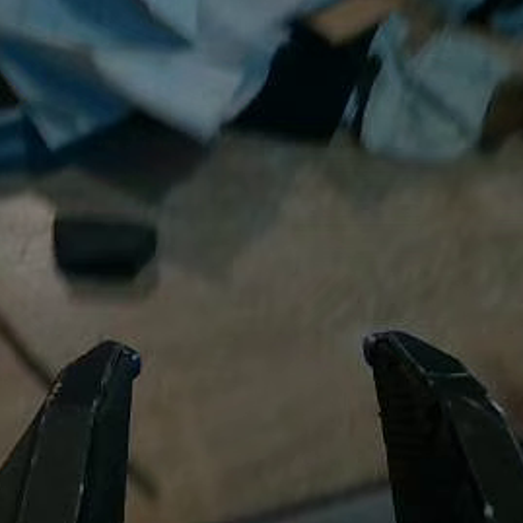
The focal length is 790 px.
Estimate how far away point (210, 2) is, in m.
0.30
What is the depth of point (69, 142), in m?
0.28
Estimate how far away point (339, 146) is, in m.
0.32
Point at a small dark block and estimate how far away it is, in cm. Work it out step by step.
Position in the image: (104, 244)
Opposite edges: (53, 247), (156, 247)
Apparent size = 156 - 53 = 103 px
Actual size ≈ 3.4 cm
Depth = focal length · actual size / apparent size = 790 · 3.4 / 103 = 26.1 cm
